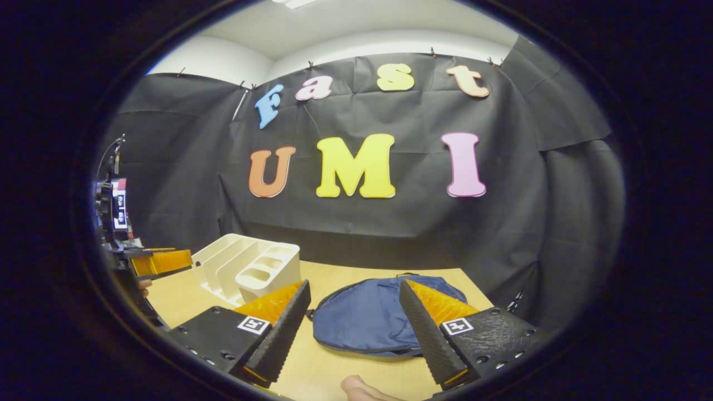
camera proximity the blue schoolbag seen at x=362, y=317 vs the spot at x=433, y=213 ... The blue schoolbag seen at x=362, y=317
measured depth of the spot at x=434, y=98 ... 27 inches
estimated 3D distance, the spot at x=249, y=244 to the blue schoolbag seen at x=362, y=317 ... 19 inches
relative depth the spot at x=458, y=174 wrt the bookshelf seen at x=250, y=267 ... 10 inches
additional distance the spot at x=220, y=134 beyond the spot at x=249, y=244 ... 15 inches
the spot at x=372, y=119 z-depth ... 30 inches
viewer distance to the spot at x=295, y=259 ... 20 inches
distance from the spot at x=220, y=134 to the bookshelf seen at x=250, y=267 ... 49 inches
